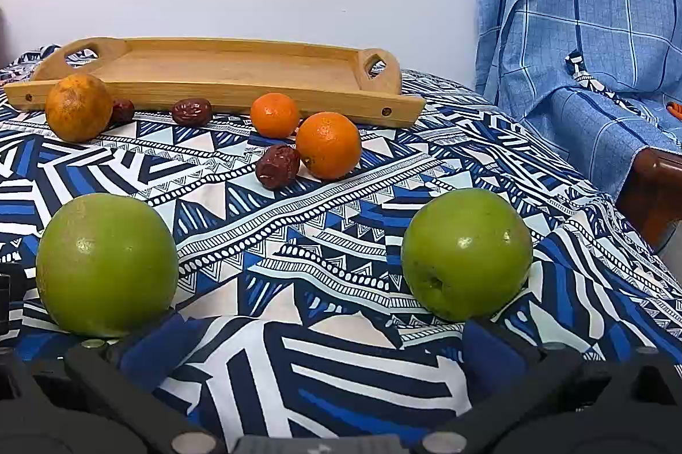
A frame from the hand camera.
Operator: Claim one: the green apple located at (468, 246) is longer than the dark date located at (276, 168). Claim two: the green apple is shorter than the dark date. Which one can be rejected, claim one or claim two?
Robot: claim two
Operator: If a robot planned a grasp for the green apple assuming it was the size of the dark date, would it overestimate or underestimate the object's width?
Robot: underestimate
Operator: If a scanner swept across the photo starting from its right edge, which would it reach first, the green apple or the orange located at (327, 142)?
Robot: the green apple
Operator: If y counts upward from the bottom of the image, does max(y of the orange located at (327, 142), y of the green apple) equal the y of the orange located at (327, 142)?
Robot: yes
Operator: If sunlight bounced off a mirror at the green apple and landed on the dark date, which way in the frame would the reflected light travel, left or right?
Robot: left
